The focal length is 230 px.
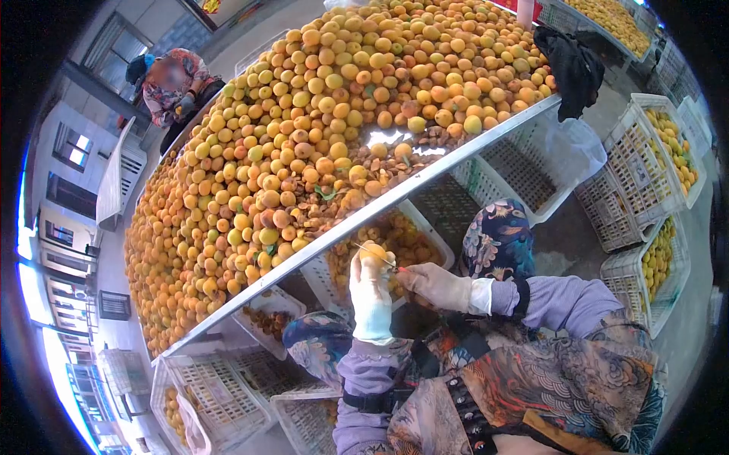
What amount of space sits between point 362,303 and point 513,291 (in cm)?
22.6

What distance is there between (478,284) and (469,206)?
588 millimetres

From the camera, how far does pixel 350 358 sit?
0.321 m

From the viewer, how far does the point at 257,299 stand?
96.2cm

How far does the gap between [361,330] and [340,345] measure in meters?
0.114

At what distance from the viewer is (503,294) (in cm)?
29.4

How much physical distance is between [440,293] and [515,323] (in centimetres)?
18.9

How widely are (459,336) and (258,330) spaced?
0.874 m

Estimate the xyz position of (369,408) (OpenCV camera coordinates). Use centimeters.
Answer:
(-0.8, 27.5, 28.9)

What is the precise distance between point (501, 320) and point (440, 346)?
4.80 inches

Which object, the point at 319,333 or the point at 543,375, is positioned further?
the point at 319,333

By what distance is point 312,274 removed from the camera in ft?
2.180

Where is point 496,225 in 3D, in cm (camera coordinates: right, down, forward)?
(21.6, -1.3, 37.4)

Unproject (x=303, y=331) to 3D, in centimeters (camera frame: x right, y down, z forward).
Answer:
(-13.9, 19.4, 41.4)

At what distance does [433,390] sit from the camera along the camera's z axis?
25.2 cm

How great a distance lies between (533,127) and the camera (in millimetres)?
650

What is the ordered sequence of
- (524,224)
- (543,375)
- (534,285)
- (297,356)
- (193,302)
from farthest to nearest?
(193,302) → (297,356) → (524,224) → (534,285) → (543,375)

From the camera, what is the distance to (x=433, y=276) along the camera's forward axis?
0.324 m

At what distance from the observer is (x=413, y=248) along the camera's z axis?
66.4 centimetres

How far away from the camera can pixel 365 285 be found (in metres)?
0.341

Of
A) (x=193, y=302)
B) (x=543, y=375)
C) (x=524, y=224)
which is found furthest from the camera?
(x=193, y=302)

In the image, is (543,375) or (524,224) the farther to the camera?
(524,224)

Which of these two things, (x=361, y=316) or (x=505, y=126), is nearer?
(x=361, y=316)
